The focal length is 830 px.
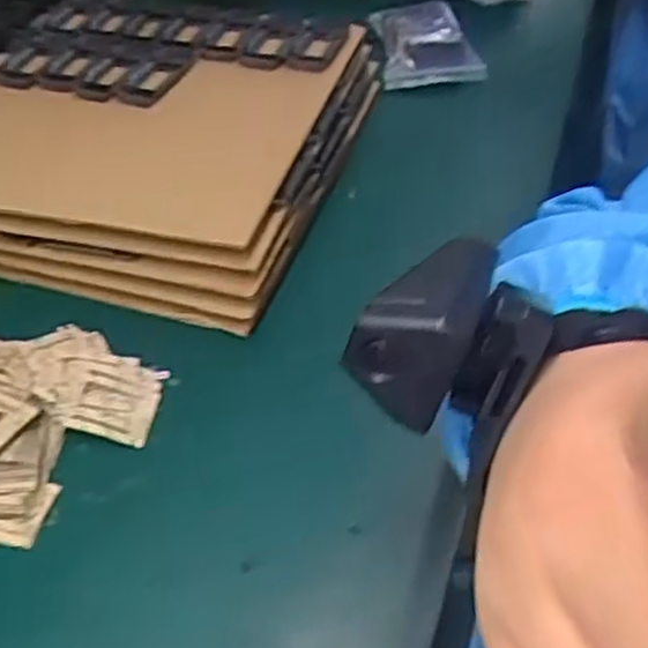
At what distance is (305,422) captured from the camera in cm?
50.8

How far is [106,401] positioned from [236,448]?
0.276 feet

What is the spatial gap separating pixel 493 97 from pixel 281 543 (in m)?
0.460

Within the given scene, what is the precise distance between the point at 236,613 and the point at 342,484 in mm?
96

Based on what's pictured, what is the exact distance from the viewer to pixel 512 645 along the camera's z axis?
6.70 inches

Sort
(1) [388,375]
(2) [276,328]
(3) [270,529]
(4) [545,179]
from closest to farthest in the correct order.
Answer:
1. (1) [388,375]
2. (3) [270,529]
3. (2) [276,328]
4. (4) [545,179]

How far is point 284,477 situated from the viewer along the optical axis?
48.0cm

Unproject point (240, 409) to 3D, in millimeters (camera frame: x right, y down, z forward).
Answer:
(-51, 53, 511)

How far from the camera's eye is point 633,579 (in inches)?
5.78

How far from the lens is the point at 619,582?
14.9cm

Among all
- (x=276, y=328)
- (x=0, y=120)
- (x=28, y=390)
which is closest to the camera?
(x=28, y=390)

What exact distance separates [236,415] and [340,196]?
0.212 metres

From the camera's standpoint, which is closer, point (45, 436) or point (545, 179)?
point (45, 436)

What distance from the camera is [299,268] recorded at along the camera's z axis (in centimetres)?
58.4

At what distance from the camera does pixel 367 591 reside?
16.58 inches

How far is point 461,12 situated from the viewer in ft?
2.609

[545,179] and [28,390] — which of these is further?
[545,179]

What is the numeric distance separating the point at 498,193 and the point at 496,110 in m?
0.077

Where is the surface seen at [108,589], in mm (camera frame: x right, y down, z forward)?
(-112, 138, 429)

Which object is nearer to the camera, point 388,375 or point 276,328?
point 388,375

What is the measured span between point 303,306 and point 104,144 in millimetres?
219

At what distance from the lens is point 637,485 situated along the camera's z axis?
0.493ft

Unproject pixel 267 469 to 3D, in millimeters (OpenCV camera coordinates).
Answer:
(-33, 85, 484)
